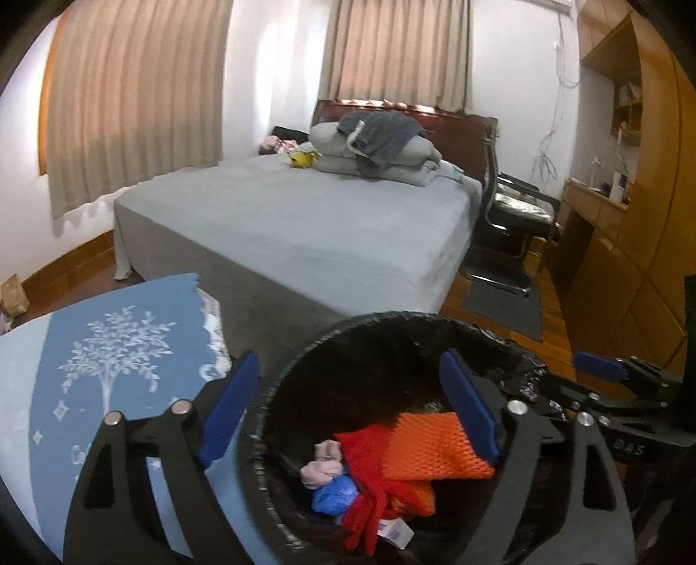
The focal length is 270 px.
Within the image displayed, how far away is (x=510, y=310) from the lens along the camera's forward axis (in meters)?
1.263

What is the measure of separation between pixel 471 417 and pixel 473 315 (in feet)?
4.125

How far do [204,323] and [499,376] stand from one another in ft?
1.280

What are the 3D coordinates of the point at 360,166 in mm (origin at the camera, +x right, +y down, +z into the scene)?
(54, -651, 1366)

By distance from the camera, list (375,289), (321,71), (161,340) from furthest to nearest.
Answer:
1. (321,71)
2. (375,289)
3. (161,340)

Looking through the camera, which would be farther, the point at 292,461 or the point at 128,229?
the point at 128,229

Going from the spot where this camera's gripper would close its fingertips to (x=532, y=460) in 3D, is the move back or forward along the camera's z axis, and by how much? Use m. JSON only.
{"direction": "back", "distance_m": 0.082}

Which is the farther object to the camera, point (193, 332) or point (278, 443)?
point (193, 332)

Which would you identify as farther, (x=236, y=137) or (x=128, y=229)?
(x=236, y=137)

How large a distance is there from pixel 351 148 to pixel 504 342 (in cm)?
131.6

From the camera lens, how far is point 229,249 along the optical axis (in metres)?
0.623

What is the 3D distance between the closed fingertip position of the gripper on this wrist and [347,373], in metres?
0.184

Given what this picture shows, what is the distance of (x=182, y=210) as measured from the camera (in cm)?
81.0

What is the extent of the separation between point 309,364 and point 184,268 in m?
0.725

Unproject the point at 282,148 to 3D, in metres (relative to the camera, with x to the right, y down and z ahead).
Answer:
(-0.699, -1.395, 2.416)

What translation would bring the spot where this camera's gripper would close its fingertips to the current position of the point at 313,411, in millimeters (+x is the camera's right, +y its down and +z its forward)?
(-40, 102, 134)

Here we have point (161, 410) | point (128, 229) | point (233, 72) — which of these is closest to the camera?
point (161, 410)

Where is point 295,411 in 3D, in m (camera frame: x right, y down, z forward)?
(-0.055, 0.125, 0.241)

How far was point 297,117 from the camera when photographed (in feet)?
8.431

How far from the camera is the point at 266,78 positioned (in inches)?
84.30

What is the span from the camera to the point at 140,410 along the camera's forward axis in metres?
0.187

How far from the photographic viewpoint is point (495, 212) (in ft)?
4.244

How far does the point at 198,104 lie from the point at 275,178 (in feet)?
4.515

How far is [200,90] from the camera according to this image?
5.058ft

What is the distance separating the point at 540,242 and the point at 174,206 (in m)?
2.522

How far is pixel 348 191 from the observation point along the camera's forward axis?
1104 millimetres

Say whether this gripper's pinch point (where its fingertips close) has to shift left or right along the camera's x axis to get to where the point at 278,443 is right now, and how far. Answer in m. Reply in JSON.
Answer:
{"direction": "left", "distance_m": 0.065}
